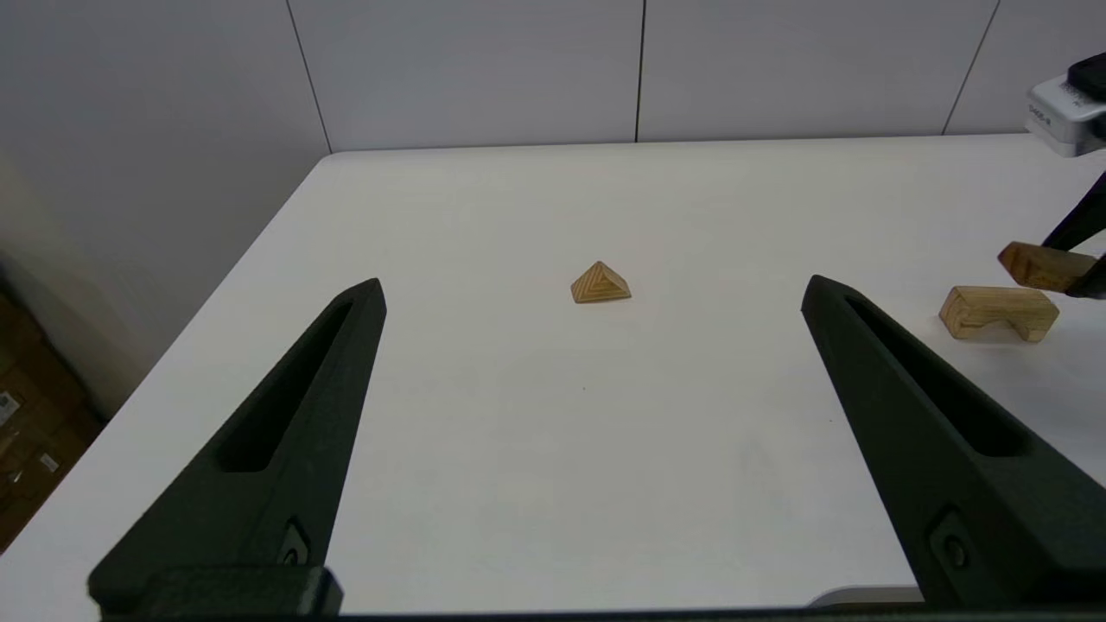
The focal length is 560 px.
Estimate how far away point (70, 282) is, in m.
0.876
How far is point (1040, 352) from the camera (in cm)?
40.5
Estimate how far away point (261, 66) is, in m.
0.655
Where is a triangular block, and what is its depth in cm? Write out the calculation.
Location: (600, 286)
Opposite edges: (572, 284), (622, 278)
Size in pixels = √((622 - 572)² + (284 - 278)²) = 50 px
True size ≈ 4.2 cm
Depth = focal length × true size / size in pixels = 560 × 4.2 / 50 = 47.0 cm
